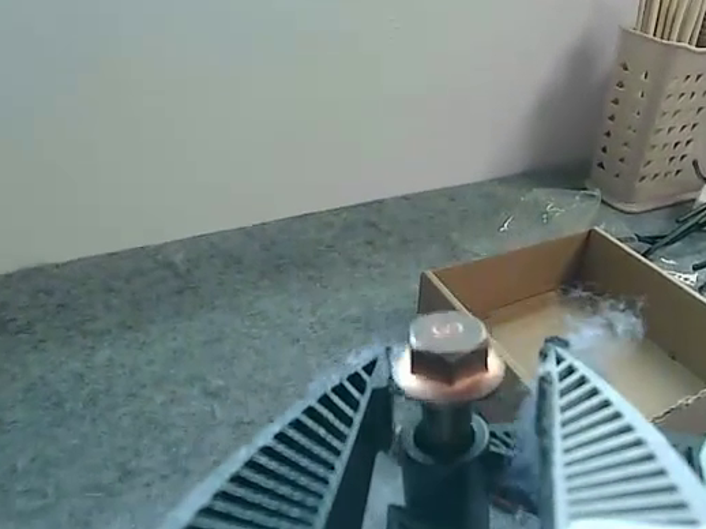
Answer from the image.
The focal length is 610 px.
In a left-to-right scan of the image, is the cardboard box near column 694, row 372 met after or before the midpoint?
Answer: after
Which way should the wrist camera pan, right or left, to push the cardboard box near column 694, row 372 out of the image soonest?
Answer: left
